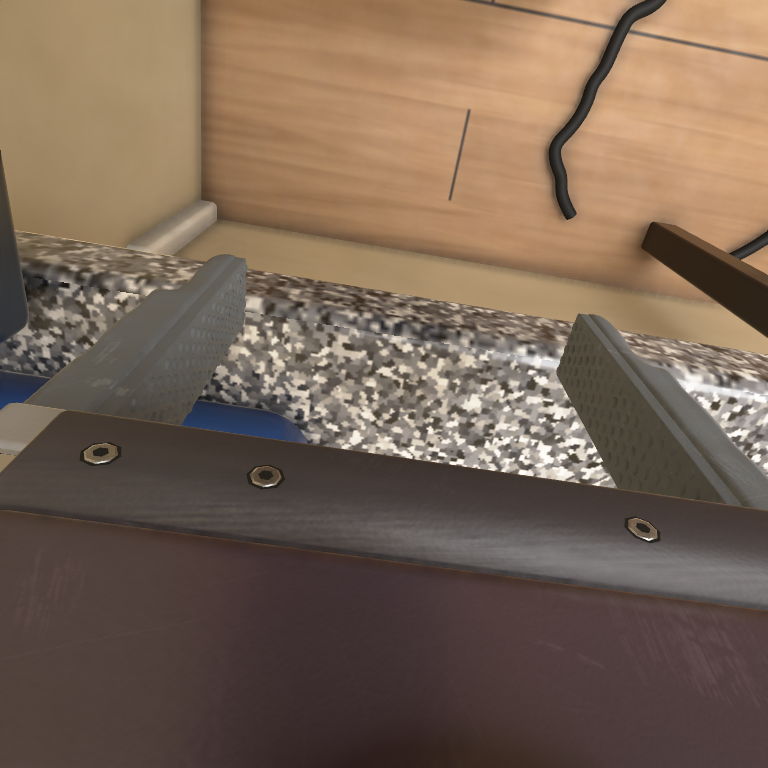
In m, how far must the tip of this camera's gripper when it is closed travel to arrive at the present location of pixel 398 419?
0.083

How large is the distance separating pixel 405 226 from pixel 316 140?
0.668 feet

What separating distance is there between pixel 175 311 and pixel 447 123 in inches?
33.67

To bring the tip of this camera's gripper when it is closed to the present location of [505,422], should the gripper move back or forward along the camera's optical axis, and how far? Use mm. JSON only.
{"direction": "forward", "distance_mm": 73}

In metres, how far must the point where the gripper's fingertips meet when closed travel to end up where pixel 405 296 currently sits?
0.086

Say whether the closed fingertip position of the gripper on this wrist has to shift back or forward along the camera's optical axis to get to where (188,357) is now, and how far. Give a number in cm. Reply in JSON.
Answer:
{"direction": "back", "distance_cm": 5.5}

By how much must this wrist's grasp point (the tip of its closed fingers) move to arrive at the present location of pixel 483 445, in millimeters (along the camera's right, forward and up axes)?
(40, 80, -52)

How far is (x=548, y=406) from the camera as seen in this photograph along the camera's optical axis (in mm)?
252

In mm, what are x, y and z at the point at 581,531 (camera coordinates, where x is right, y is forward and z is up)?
(26, 70, -19)

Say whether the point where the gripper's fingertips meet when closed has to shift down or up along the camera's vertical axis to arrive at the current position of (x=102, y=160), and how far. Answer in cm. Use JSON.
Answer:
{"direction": "up", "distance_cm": 22.2}

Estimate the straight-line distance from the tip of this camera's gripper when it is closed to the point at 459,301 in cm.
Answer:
62.2

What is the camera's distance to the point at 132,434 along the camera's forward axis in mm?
72

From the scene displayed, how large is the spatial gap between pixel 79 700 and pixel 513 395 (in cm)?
22.4

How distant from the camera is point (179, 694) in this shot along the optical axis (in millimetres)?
44

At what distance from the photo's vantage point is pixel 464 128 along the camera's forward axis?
872 mm

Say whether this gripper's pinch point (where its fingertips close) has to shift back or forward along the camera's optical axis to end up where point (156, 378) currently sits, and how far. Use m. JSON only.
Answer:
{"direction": "back", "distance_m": 0.076}

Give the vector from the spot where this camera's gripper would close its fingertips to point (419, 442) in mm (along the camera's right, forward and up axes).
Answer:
(9, 80, -51)

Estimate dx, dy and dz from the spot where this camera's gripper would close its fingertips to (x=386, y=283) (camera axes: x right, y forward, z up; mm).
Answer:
(-5, 621, 128)

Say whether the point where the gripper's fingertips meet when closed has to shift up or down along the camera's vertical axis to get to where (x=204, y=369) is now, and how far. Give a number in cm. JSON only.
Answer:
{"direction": "down", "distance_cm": 1.8}

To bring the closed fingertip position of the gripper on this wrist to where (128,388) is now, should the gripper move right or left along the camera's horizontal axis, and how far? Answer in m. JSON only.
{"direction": "left", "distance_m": 0.056}
